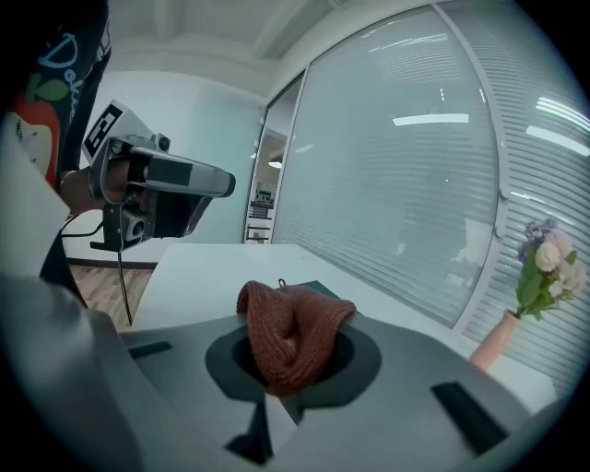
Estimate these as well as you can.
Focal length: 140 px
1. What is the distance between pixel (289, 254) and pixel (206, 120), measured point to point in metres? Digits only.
1.83
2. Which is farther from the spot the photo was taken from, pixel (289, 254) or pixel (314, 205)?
pixel (314, 205)
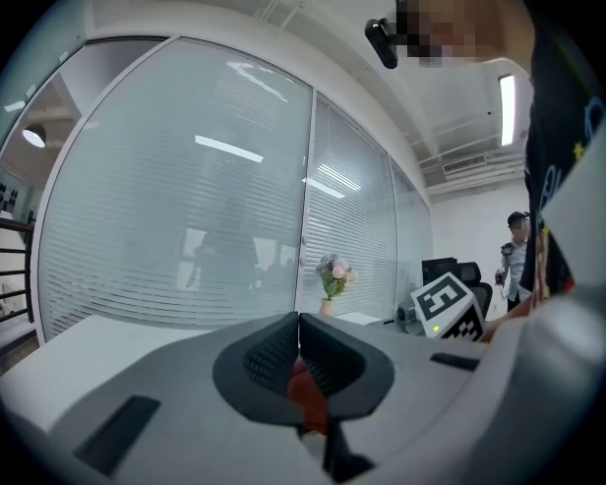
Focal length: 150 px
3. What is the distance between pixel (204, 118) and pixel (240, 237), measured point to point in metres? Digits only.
0.54
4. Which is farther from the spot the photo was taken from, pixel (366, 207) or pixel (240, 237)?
pixel (366, 207)
